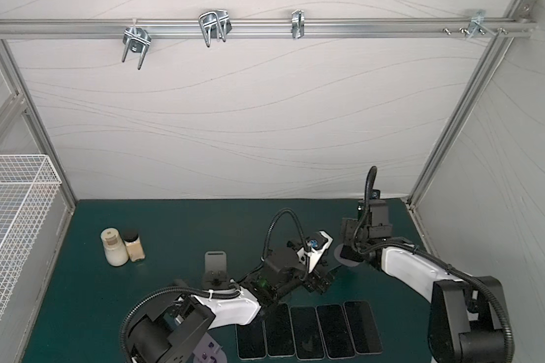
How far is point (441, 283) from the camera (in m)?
0.533
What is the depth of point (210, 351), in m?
0.837
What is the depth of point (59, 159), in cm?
113.3
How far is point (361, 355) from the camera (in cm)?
90.1
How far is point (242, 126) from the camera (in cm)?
103.5
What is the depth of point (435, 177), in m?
1.171
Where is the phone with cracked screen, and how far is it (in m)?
(333, 320), 0.946 m
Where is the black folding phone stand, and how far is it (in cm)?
(275, 264), 72.1 cm
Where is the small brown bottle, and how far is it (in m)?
(132, 241), 1.013 m
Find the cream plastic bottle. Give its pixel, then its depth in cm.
(116, 254), 105.1 cm
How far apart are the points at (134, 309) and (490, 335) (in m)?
0.506
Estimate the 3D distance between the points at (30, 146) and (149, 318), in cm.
74.8
